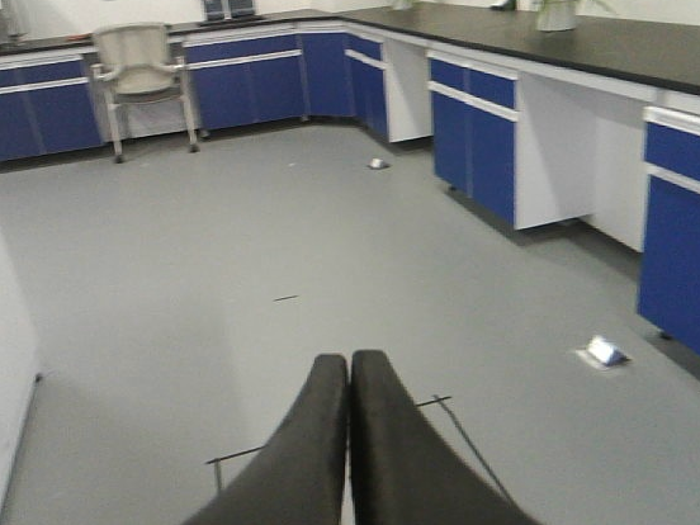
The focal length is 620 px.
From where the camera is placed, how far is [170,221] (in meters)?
3.061

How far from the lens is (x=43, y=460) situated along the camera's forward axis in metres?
1.624

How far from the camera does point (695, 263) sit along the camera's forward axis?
1.543 metres

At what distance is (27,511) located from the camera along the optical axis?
1.478 metres

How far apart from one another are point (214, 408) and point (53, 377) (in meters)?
0.585

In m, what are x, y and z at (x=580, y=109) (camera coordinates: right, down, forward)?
(0.839, -0.558, 2.264)

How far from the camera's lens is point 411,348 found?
6.307ft

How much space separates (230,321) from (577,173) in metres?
1.415

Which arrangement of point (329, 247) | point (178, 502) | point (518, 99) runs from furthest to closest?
1. point (329, 247)
2. point (518, 99)
3. point (178, 502)

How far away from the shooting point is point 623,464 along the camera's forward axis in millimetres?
1389

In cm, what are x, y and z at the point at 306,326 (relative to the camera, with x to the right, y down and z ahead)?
(-14.5, 21.2, 208.3)

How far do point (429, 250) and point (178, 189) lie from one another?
166.0 cm

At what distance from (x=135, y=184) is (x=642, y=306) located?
9.382 ft

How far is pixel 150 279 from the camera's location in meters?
2.508

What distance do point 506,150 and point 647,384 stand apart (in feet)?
3.423

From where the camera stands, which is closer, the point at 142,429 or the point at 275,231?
the point at 142,429

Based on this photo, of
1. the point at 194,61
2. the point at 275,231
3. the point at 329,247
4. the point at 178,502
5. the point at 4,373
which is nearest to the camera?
the point at 178,502

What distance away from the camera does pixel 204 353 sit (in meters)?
1.995

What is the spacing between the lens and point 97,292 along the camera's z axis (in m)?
2.455

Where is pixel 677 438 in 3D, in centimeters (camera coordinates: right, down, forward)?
(74.4, 39.8, 144.6)

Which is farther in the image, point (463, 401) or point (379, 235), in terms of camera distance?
point (379, 235)

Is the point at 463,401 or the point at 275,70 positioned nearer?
the point at 463,401

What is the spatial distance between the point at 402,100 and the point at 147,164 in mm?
1694
